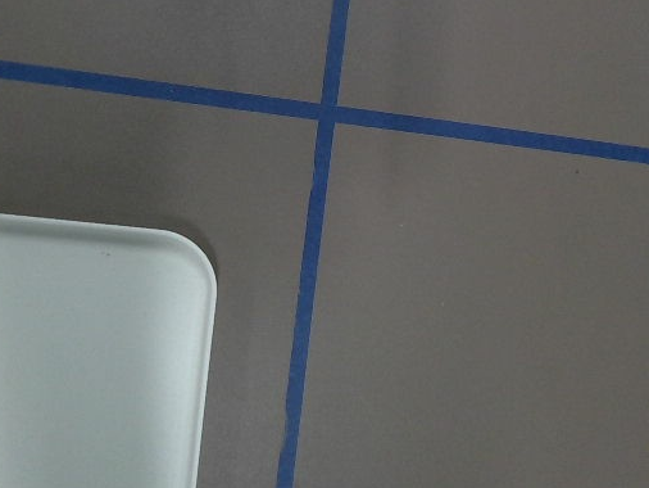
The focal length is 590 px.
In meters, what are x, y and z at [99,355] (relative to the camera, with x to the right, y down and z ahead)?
(-0.131, 0.064, 0.343)

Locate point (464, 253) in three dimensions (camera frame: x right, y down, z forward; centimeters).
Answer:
(8.8, 0.6, 37.3)

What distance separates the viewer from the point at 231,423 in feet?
1.175

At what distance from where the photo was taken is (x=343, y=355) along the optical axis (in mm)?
366

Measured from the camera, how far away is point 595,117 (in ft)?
1.243

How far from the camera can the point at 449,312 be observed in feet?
1.226

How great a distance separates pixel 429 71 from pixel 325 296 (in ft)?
0.498

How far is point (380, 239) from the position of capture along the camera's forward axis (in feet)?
1.195

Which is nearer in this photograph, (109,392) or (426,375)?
(109,392)

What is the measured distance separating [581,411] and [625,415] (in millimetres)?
31

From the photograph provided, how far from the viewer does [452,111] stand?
1.199 feet

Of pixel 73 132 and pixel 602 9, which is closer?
pixel 73 132

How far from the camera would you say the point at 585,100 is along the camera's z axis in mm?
377

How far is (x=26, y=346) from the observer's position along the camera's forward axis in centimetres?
33.7

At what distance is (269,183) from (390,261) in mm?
88

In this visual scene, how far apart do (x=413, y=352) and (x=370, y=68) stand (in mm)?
177

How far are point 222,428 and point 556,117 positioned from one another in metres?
0.282

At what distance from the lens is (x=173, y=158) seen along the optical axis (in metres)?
0.344

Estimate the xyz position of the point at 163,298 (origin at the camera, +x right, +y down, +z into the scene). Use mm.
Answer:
(-94, 32, 346)

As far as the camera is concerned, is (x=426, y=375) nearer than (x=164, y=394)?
No

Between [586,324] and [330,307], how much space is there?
168mm
